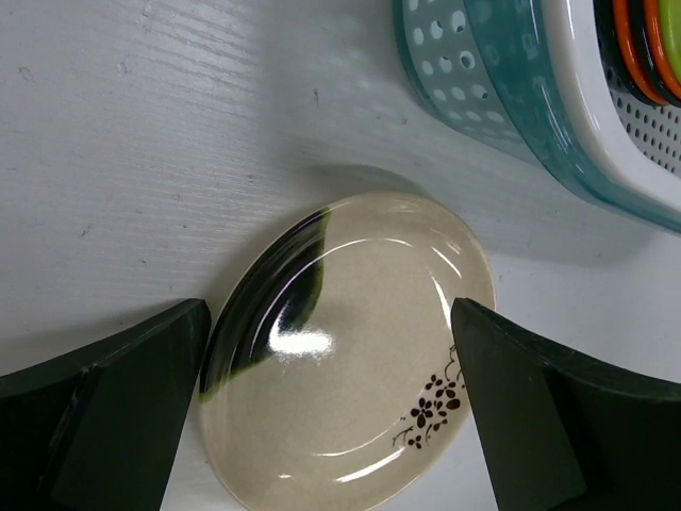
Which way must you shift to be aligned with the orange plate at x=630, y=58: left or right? My answer: right.
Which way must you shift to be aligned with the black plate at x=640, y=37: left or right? My answer: right.
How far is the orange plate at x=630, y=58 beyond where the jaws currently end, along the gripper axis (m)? Around 0.115 m to go.
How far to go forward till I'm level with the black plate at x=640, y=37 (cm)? Close to 11.5 cm.
